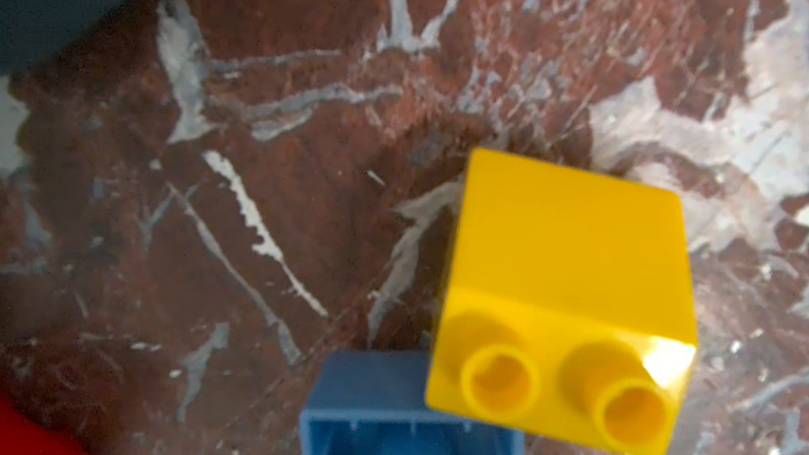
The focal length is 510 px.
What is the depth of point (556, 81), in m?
0.086
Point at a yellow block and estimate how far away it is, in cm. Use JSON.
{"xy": [566, 323], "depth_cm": 6.3}
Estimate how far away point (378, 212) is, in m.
0.092
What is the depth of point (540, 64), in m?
0.086
